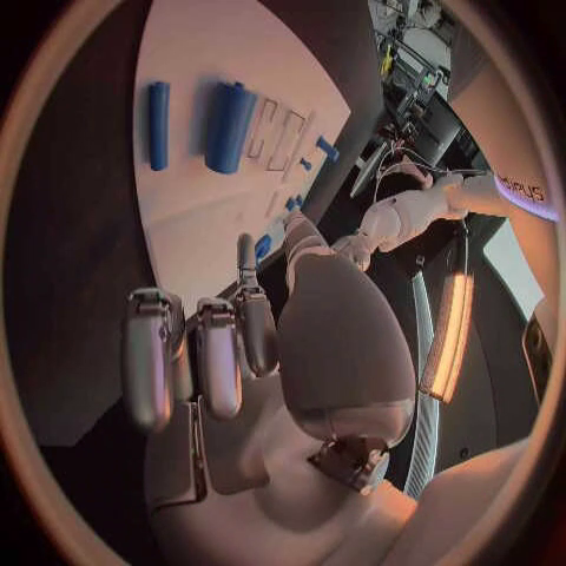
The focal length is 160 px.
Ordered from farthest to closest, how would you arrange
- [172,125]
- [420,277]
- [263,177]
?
[420,277] > [263,177] > [172,125]

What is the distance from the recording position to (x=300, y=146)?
225mm

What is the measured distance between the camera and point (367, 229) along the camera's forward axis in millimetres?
356

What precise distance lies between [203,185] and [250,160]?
67mm

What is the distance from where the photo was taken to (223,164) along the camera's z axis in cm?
11.6

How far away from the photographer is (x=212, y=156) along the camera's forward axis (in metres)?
0.11

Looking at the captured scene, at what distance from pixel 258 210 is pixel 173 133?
0.627ft

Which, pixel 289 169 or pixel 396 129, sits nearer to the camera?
pixel 289 169

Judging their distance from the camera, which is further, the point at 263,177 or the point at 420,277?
the point at 420,277

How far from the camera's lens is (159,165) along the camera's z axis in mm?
82

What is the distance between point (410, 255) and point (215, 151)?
3.48m

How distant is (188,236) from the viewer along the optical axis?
0.17 meters

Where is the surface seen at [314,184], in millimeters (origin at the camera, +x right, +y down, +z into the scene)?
(96, -216, 406)

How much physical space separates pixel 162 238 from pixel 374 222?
1.397 feet

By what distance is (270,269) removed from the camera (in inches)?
24.71

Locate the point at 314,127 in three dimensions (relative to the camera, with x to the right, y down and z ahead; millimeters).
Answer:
(58, -206, 216)

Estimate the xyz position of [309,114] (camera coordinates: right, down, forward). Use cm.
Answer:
(4.5, -20.1, 18.7)

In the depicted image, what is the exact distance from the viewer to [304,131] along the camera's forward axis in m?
0.20

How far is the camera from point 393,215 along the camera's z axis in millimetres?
334

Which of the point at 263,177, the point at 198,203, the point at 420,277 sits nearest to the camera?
the point at 198,203

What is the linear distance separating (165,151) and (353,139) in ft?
1.70

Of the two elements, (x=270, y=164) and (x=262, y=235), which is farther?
(x=262, y=235)

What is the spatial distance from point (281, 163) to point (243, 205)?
0.08m
